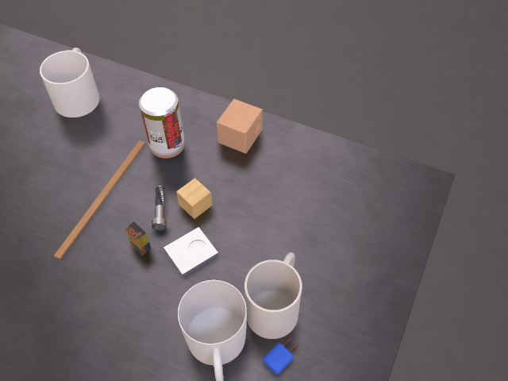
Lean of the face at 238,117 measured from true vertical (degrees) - 90 degrees
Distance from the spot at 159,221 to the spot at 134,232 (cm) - 5 centimeters
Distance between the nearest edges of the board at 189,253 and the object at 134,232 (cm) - 2 centimeters
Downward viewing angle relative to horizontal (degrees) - 55 degrees
